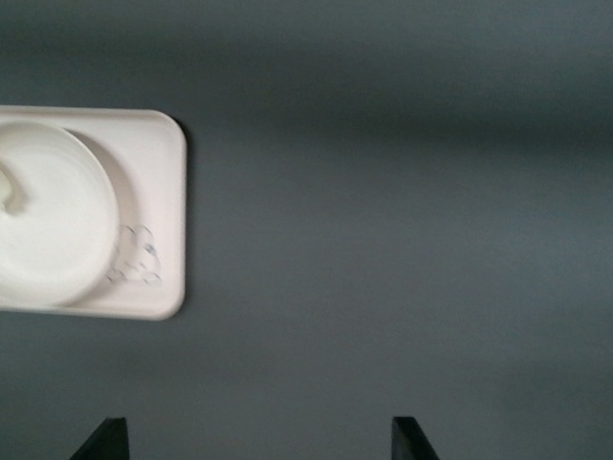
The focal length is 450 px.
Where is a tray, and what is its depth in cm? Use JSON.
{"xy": [136, 144], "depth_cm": 47.9}
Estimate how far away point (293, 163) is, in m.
0.47
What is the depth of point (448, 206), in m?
0.47
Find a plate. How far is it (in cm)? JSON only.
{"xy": [41, 252], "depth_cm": 50.3}
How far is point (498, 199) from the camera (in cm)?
46.7
